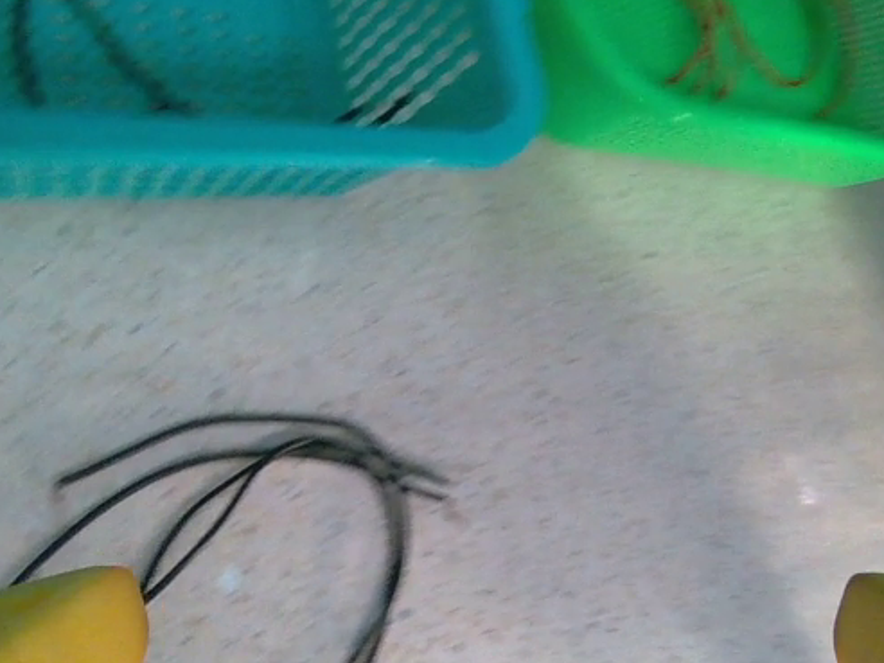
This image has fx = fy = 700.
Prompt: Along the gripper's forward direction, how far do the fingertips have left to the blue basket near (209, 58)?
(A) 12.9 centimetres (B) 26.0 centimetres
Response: (B)

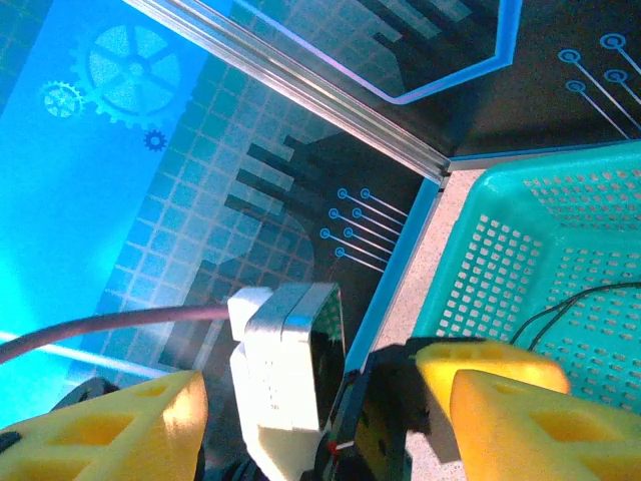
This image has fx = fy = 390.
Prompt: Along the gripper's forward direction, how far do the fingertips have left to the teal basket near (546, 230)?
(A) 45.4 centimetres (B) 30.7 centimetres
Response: (B)

